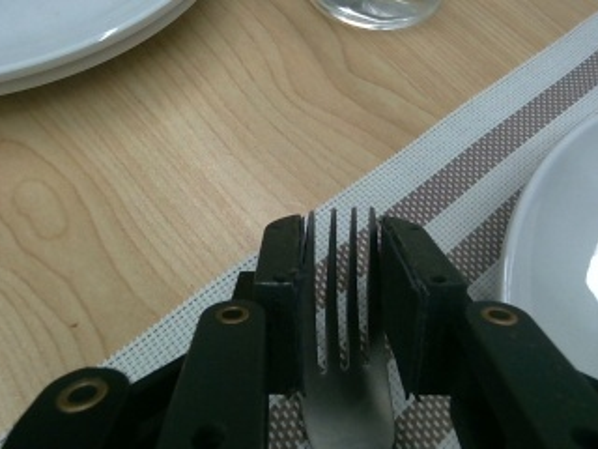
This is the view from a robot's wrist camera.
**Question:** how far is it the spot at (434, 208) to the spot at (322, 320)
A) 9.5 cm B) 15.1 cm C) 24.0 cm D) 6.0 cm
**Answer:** D

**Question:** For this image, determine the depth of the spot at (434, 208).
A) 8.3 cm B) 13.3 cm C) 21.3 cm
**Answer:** B

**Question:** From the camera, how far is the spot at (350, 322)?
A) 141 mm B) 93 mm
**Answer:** B

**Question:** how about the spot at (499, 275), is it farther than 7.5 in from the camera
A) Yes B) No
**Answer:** B

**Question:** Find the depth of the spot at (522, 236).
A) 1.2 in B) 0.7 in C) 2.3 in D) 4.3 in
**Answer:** D

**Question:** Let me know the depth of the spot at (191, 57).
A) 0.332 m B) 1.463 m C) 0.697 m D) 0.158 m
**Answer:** D

